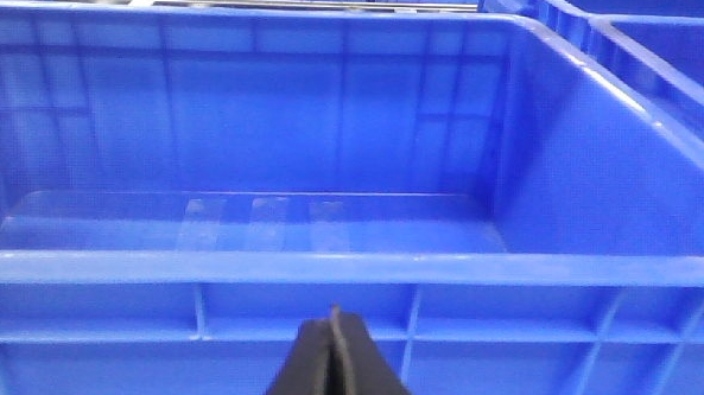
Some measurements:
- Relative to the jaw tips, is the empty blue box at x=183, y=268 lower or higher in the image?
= higher
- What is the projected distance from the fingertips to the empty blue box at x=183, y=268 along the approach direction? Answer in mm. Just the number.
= 58
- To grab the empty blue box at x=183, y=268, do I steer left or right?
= left
